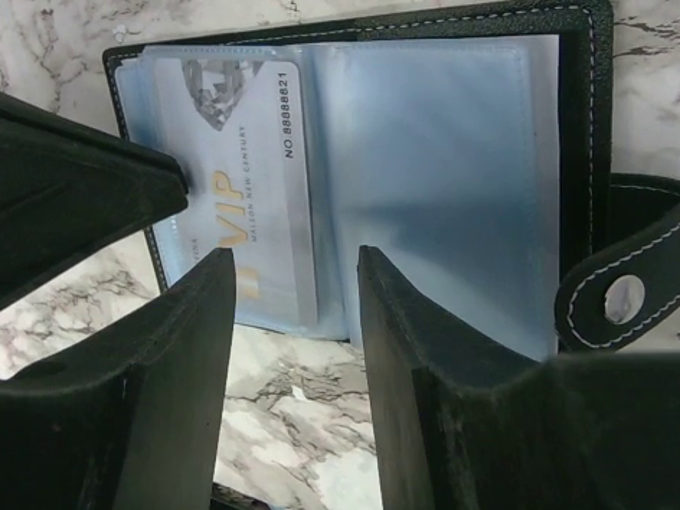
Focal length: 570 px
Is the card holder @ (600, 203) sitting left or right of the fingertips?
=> Right, judging by the image.
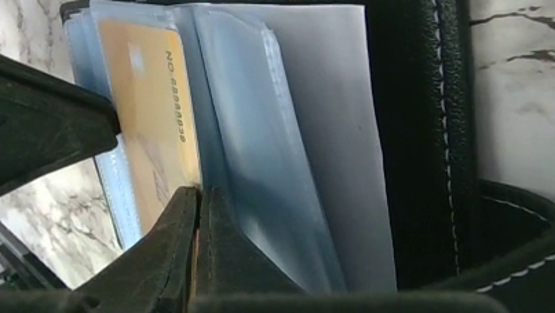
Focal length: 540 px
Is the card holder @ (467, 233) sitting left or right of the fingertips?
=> Right, judging by the image.
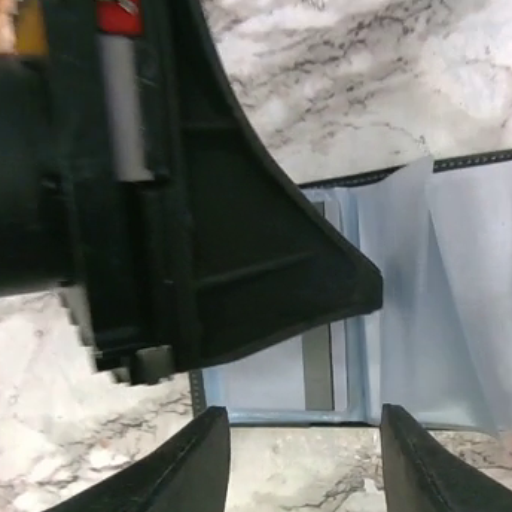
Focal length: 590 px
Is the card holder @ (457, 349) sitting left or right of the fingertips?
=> Right, judging by the image.
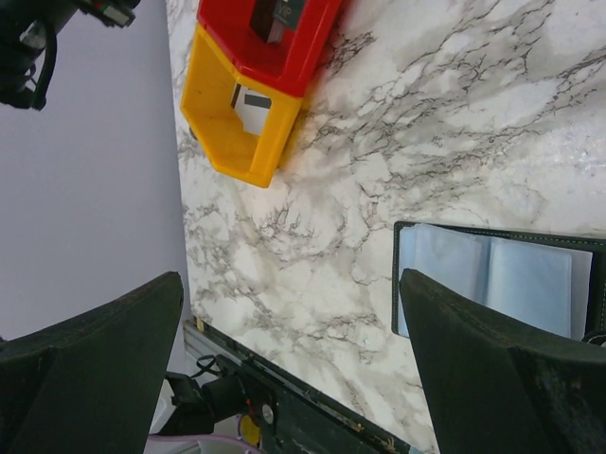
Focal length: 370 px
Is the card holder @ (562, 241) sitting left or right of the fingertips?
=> Right, judging by the image.
